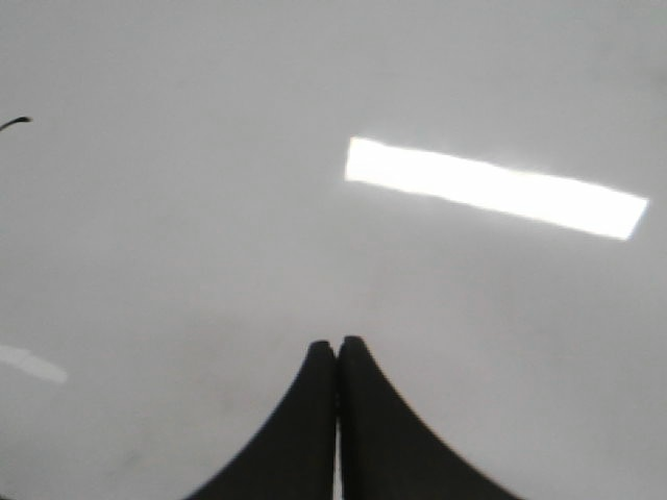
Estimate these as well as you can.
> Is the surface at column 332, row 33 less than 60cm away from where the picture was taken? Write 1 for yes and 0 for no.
1
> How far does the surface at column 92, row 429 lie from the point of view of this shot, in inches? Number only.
9
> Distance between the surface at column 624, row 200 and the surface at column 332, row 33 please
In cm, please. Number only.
18
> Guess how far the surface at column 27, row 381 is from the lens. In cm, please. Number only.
24
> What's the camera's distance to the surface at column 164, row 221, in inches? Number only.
10
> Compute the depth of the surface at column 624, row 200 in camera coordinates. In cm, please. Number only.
25
